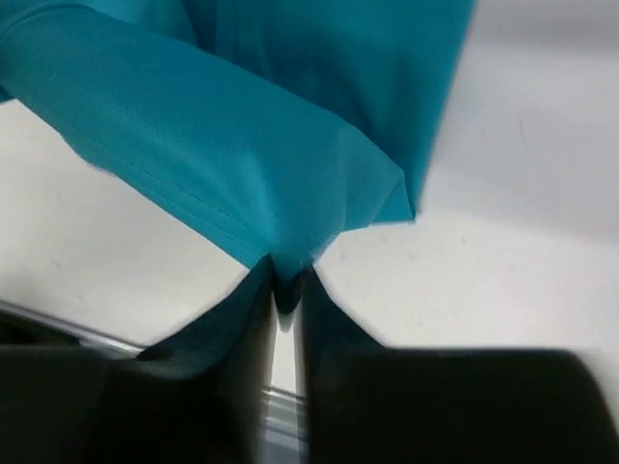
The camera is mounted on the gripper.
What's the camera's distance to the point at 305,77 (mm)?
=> 236 mm.
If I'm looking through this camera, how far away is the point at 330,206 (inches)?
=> 5.7 in.
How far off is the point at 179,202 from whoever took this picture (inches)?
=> 6.0 in.
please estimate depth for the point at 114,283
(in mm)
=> 403 mm.
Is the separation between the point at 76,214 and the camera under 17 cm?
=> No.
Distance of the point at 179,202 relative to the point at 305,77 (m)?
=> 0.116 m.
